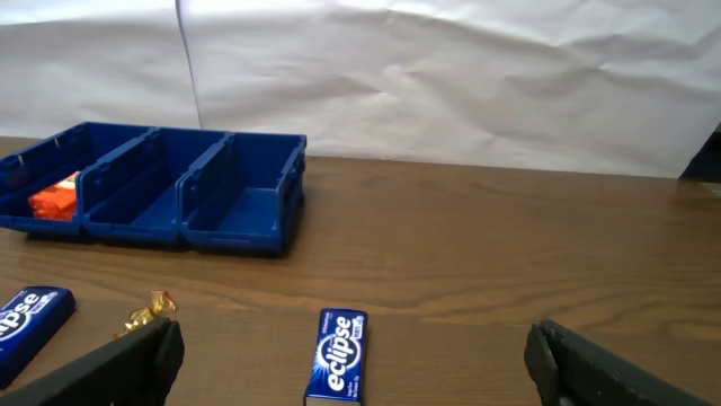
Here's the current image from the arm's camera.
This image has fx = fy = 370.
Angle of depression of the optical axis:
30°
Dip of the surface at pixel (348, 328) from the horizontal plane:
5°
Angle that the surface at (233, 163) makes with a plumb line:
2°
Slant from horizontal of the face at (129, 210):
89°
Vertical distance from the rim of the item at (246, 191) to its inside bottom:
80 millimeters
